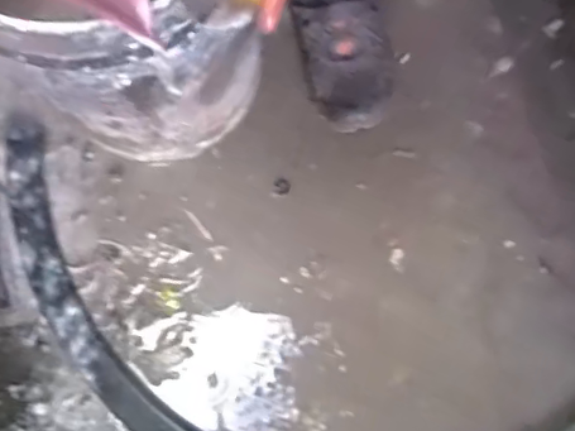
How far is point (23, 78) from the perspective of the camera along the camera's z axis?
0.943m

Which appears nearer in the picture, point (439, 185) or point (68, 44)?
point (68, 44)

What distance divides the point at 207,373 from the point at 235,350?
0.042 meters

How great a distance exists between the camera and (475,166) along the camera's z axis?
906 millimetres

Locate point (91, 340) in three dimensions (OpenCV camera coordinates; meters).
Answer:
(-0.230, 0.148, 0.849)

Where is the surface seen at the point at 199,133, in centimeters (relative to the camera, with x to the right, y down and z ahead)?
(-10.5, -9.8, 86.0)

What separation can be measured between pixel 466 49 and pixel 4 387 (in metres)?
0.717

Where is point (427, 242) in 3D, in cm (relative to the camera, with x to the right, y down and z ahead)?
(17.6, 3.3, 88.7)

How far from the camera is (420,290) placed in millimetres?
875

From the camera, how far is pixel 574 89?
1.302 meters

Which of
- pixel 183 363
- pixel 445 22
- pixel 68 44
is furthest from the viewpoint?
pixel 445 22

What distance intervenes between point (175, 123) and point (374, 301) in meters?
0.320

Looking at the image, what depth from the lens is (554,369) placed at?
836mm

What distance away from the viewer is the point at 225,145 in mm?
916

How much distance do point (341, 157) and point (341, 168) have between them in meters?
0.015

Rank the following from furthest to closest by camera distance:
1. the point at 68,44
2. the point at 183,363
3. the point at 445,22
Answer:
the point at 445,22, the point at 183,363, the point at 68,44

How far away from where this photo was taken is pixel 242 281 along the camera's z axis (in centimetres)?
87.8

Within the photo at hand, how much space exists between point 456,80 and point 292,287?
0.350m

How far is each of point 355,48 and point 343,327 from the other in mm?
347

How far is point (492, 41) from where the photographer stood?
946mm

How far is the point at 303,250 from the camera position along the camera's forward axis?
0.888 m

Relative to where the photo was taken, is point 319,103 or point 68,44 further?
point 319,103

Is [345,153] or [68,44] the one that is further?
[345,153]
